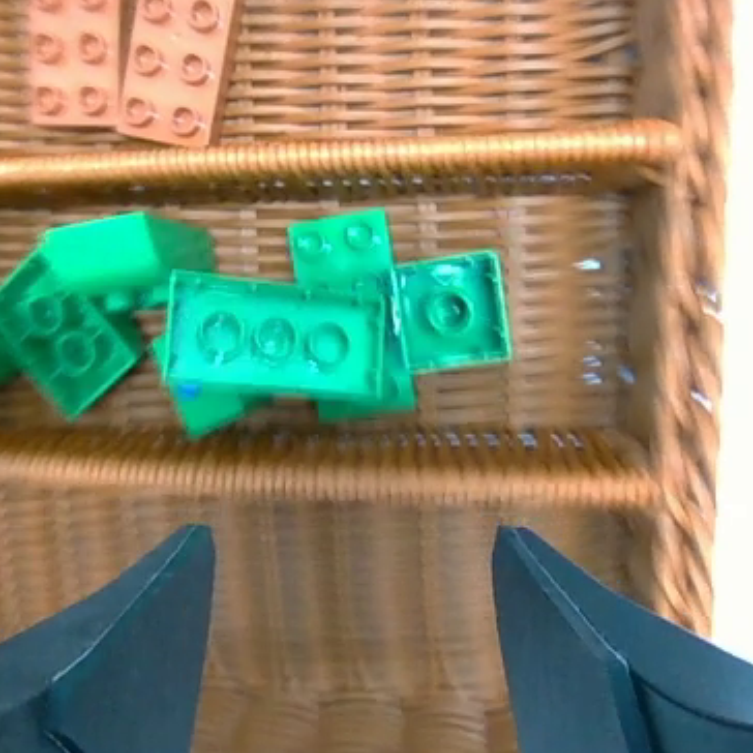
**How wide is the dark green lego at (x=449, y=298) from the gripper's point of view?**
3.1 cm

